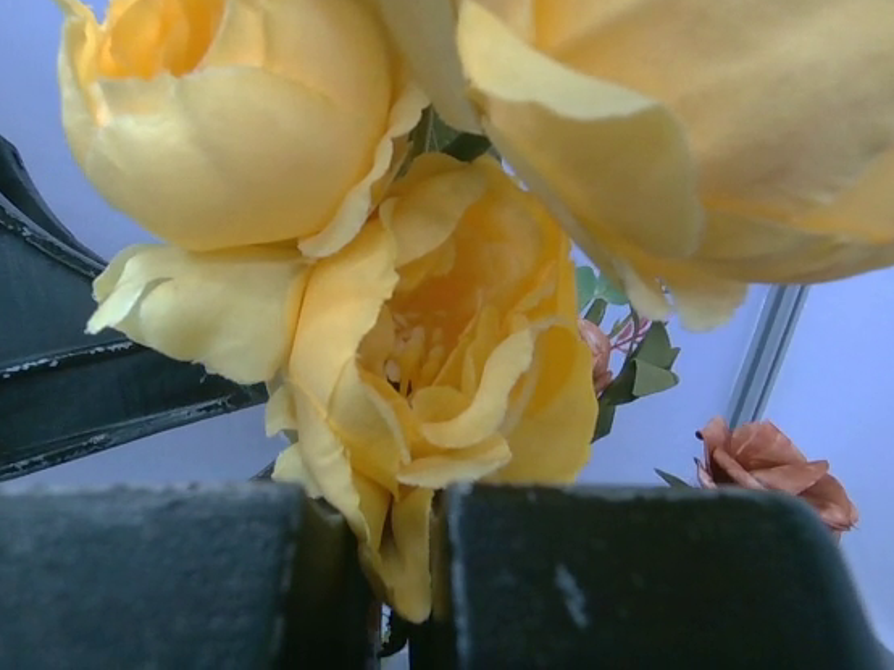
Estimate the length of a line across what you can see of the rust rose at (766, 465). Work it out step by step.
True size: about 4.5 cm
Edge pixels: (703, 443), (846, 493)
Size in the image = sqrt((846 - 703)^2 + (493 - 443)^2) = 151 px
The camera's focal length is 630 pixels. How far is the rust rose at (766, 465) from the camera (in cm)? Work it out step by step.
Distance from the camera = focal length * true size / size in the image = 630 * 4.5 / 151 = 18.8 cm
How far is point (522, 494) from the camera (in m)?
0.034
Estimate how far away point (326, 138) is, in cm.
7.7
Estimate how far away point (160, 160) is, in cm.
7.3
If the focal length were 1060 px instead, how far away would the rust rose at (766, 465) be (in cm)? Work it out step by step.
Distance from the camera = focal length * true size / size in the image = 1060 * 4.5 / 151 = 31.6 cm
